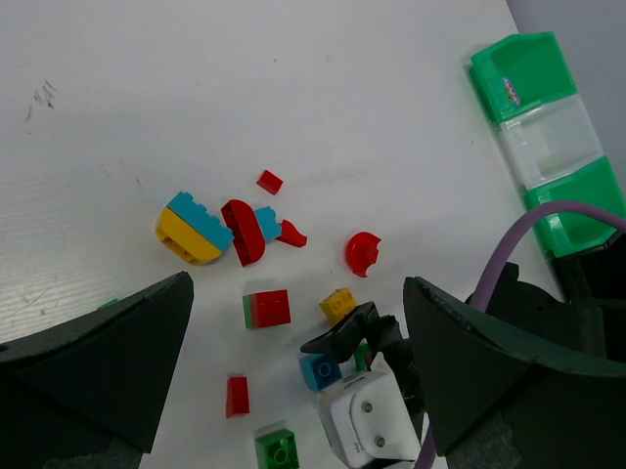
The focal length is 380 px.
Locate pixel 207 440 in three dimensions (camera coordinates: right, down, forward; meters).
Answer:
(-0.092, 0.180, 0.336)

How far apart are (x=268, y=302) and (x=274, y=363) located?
0.073 meters

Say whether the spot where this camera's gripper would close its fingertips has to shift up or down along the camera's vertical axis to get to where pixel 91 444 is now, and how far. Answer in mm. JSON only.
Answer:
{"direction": "down", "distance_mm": 29}

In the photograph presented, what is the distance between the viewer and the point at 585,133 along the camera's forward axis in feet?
2.229

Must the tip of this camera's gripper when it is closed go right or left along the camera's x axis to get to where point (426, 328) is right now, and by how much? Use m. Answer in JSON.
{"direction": "right", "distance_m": 0.043}

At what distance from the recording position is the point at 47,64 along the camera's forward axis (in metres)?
0.336

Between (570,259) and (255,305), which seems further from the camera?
(570,259)

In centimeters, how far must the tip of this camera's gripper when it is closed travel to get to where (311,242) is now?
28.2

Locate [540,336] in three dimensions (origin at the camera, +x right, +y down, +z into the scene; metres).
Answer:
(0.117, 0.051, 0.194)

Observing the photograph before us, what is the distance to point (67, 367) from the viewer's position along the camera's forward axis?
75 mm

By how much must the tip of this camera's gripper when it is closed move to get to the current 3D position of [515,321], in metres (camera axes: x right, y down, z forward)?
(0.115, 0.028, 0.053)

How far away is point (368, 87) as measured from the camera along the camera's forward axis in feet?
1.737

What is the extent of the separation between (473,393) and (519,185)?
663mm

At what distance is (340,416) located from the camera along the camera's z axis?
209 mm

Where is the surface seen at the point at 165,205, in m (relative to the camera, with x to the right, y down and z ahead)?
(-0.138, -0.030, 0.361)

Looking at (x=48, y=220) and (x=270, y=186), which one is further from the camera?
(x=270, y=186)

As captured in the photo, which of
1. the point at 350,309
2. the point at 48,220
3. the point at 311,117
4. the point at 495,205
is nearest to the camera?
the point at 48,220

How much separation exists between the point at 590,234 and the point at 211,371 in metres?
0.648

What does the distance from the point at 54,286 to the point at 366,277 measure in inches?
12.31

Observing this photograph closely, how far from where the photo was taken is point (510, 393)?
0.071 m

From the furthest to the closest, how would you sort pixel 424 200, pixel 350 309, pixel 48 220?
pixel 424 200, pixel 350 309, pixel 48 220

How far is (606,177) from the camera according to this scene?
2.209ft

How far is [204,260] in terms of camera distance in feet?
1.111

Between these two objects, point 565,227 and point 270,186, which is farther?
point 565,227

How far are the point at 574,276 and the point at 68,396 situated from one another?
724mm

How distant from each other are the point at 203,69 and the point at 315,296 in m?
0.274

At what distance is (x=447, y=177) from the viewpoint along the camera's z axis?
0.570 m
